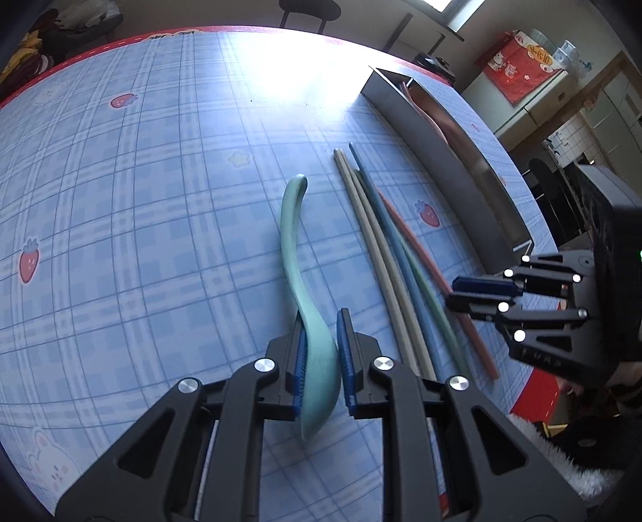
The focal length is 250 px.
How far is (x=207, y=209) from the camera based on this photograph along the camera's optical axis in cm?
13.6

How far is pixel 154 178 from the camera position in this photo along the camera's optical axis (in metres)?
0.128

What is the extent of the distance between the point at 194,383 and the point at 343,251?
4.70 inches

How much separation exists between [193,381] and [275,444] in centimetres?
7.0

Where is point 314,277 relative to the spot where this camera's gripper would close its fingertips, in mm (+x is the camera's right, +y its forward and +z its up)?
(-4, 16, 23)

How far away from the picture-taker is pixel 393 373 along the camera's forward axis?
73 mm

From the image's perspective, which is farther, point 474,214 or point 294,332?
point 474,214

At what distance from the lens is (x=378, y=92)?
0.242m

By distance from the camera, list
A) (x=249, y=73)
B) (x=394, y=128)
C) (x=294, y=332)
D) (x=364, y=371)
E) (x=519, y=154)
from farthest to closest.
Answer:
1. (x=519, y=154)
2. (x=394, y=128)
3. (x=249, y=73)
4. (x=294, y=332)
5. (x=364, y=371)

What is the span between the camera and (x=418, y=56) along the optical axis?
93.6 cm

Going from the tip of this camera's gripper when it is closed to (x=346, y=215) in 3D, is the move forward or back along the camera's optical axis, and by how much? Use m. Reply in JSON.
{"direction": "forward", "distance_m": 0.042}

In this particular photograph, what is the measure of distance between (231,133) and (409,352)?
202mm

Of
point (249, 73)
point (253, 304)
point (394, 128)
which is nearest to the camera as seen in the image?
point (253, 304)

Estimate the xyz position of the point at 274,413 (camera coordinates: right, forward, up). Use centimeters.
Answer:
(-1.4, 6.5, -4.8)

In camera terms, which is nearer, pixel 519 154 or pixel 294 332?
pixel 294 332

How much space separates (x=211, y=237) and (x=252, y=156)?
69mm

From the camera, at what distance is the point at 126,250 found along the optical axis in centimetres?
10.8

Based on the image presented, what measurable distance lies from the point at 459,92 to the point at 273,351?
2326 millimetres

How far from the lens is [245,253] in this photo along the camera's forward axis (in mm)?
136

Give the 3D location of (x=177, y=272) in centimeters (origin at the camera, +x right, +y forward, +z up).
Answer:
(-7.7, 11.7, -0.8)

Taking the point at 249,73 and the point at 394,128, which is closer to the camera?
the point at 249,73

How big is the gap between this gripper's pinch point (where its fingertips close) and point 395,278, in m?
0.063

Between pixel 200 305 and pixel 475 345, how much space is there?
21.3 centimetres

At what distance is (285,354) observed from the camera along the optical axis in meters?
0.086

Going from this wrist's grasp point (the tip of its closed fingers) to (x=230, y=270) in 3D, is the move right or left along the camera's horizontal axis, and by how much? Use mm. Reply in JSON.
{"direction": "left", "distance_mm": 49}

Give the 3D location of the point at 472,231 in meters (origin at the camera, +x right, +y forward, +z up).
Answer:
(0.156, 0.220, 0.027)

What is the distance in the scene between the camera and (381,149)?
22.3 cm
